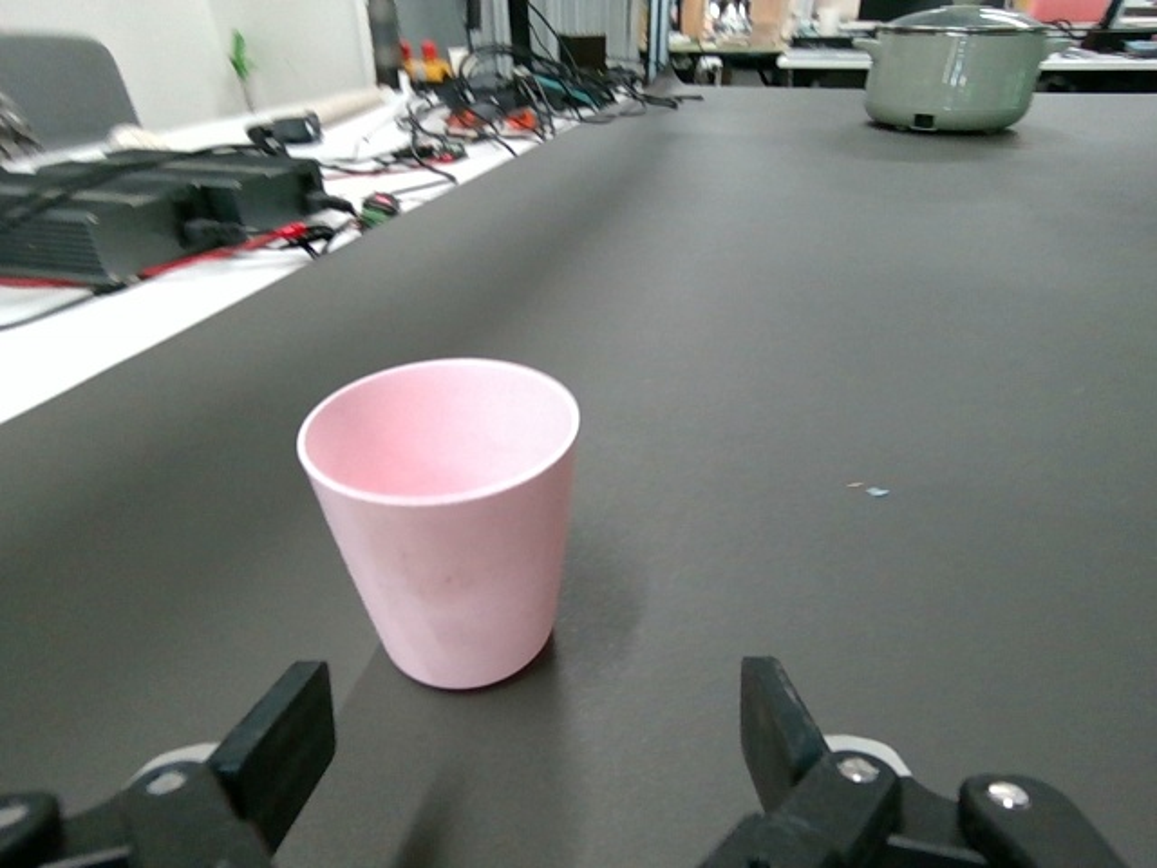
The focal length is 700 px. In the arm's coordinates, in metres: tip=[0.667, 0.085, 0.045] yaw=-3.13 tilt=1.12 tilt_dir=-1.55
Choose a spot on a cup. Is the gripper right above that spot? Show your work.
Cup: at (440, 462)
Spot straight below the gripper: (551, 806)
Error right in the image ≈ -0.038 m
Error up in the image ≈ 0.090 m
Image right, in the arm's axes = (cos(yaw), sin(yaw)) = (cos(-3.13), sin(-3.13)) = (-1.000, -0.012)
Image up, in the arm's axes = (-sin(yaw), cos(yaw)) = (0.012, -1.000)
Move = error right × image right + error up × image up = -0.038 × (-1.000, -0.012) + 0.090 × (0.012, -1.000) = (0.039, -0.090) m
Target = tip + move = (0.667, 0.085) + (0.039, -0.090) = (0.706, -0.005) m
Distance to move = √(0.039² + (-0.090)²) = 0.098 m
Lined up (within 0.02 m)? 0.098 ≥ 0.02, so no
